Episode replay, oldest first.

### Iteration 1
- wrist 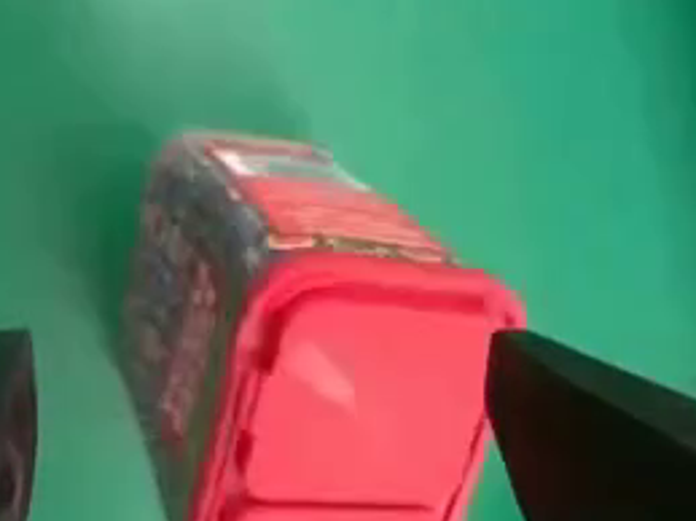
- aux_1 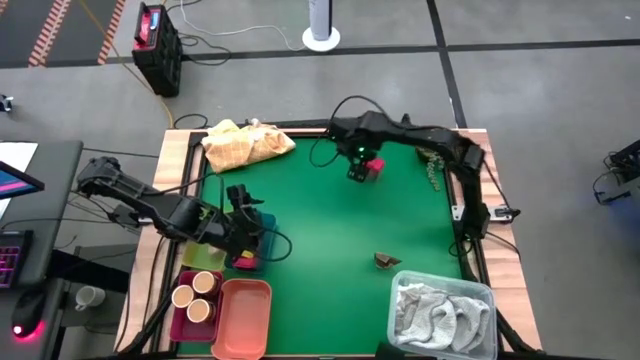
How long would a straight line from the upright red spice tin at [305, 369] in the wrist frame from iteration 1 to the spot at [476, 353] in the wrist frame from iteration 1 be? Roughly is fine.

I'd say 3 cm.


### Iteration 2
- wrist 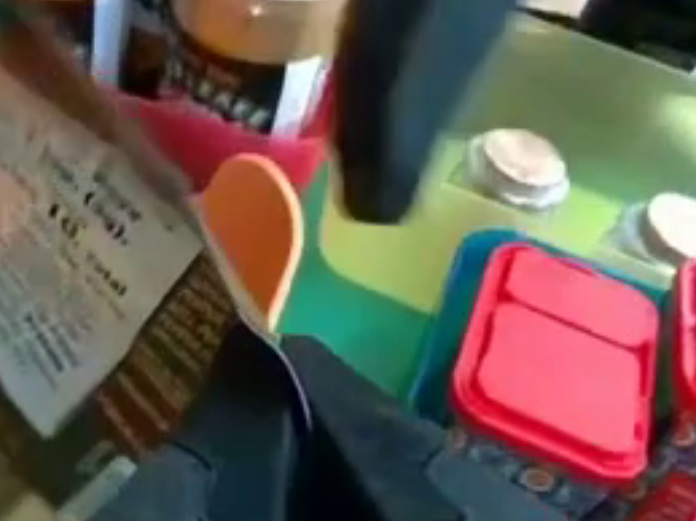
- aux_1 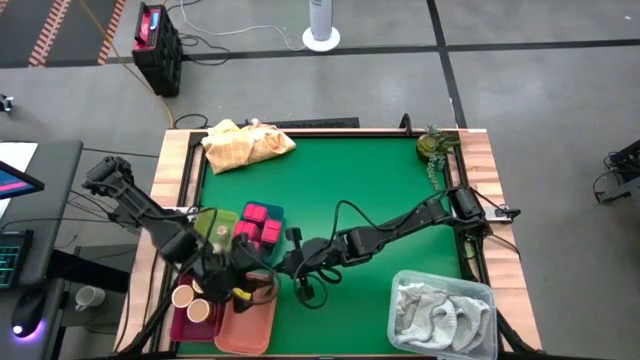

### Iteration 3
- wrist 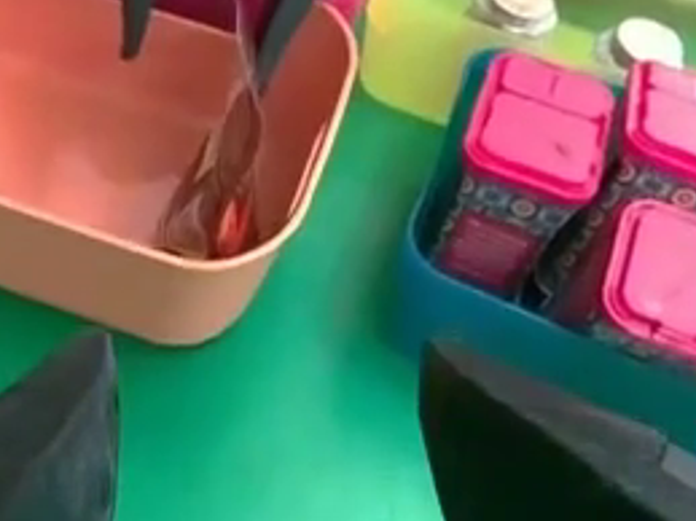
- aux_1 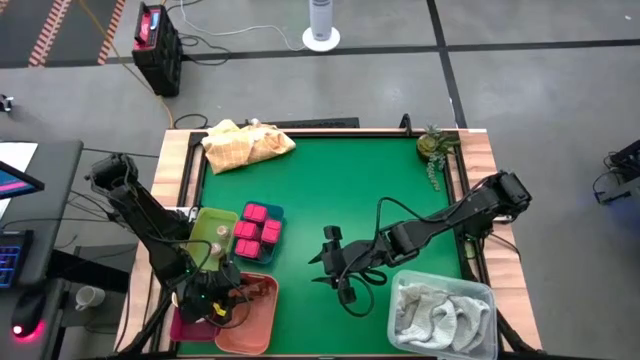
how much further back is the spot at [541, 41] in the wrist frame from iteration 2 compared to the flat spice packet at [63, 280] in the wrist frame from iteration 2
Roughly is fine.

Just about 27 cm.

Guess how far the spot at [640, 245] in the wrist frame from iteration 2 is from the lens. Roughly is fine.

Close to 32 cm.

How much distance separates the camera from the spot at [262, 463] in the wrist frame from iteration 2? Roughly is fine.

About 7 cm.

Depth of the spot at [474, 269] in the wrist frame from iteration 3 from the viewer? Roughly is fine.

Estimated at 36 cm.

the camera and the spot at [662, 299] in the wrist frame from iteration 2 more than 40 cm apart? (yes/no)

No

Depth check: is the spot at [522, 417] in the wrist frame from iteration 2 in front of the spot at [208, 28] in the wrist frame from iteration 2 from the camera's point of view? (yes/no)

Yes

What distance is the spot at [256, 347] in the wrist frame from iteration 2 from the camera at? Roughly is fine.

10 cm, roughly.

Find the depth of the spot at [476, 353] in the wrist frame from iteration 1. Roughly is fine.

Its depth is about 14 cm.

